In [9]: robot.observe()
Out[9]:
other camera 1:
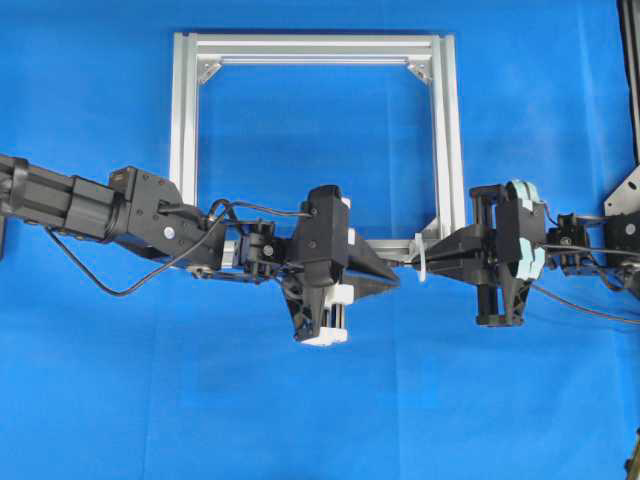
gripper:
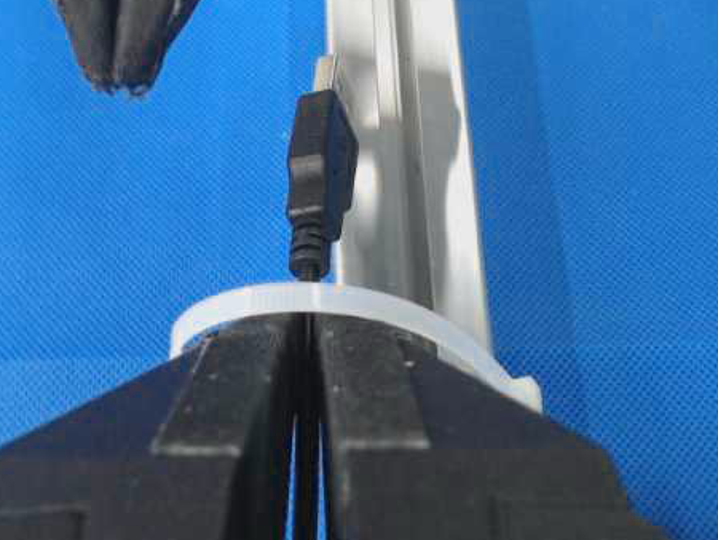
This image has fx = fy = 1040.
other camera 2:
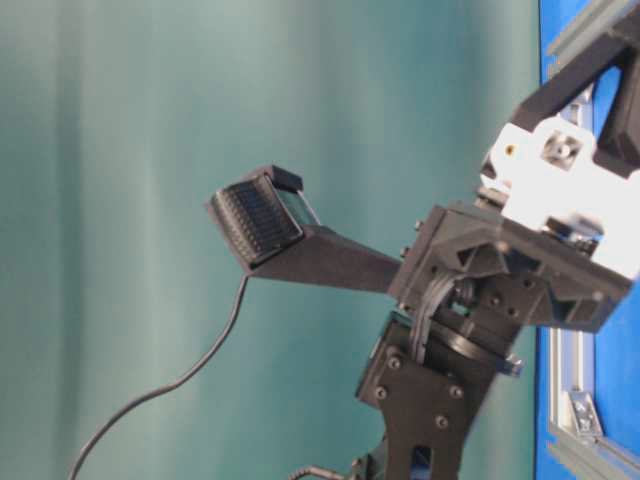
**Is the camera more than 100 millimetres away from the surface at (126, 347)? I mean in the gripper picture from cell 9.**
yes

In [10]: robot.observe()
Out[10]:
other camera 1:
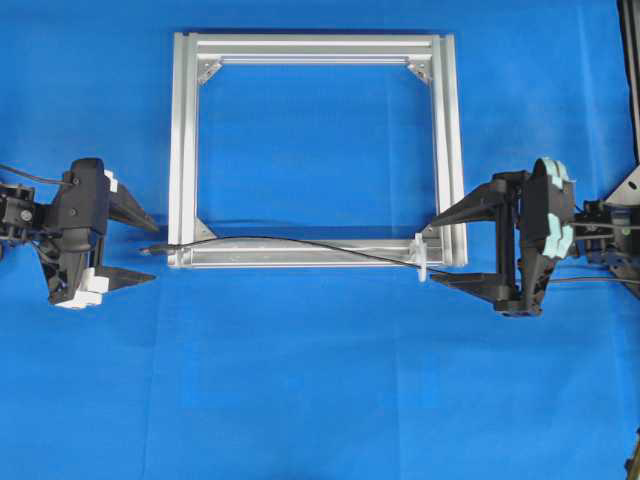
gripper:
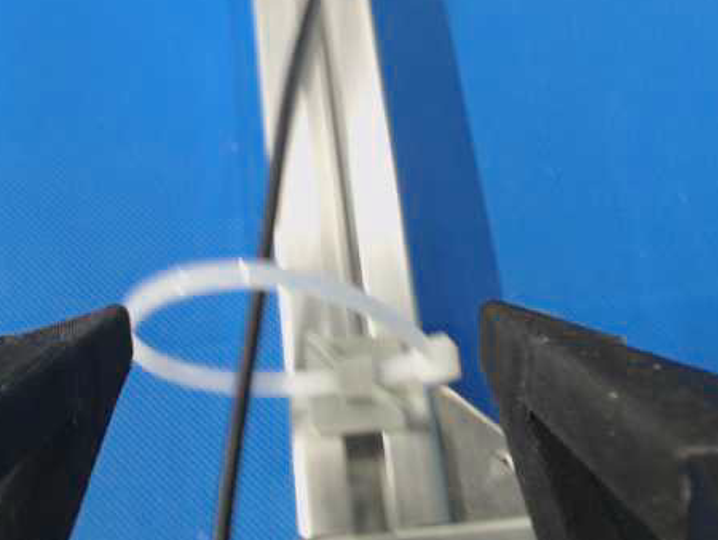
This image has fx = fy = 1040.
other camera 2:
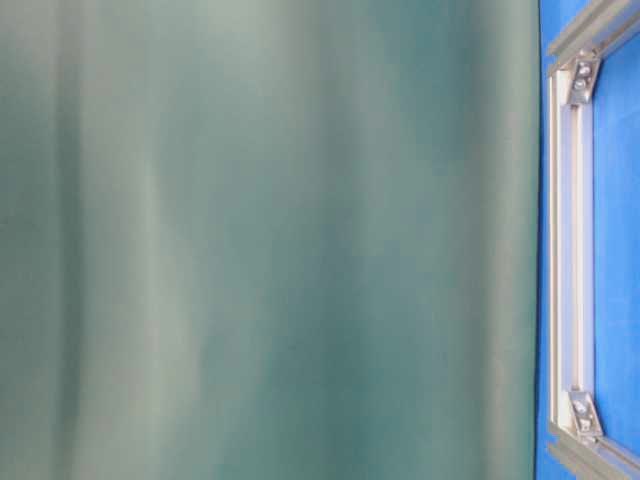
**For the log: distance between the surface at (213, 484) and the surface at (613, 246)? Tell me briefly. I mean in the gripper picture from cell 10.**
Approximately 113 millimetres.

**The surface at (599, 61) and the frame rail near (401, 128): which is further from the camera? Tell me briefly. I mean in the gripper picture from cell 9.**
The surface at (599, 61) lies farther out.

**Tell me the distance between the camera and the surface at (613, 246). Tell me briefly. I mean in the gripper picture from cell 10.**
About 259 millimetres from the camera.

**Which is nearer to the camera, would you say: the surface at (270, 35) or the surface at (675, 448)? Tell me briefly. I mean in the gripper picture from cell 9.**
The surface at (675, 448) is nearer.

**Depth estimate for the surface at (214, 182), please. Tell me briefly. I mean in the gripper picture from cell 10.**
I'd estimate 277 millimetres.

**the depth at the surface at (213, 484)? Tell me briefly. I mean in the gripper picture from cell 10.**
Looks like 237 millimetres.

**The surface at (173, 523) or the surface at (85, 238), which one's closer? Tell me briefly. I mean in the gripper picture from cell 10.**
Should be the surface at (173, 523).

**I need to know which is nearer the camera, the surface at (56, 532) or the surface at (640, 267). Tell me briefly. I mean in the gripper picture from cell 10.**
Should be the surface at (56, 532).

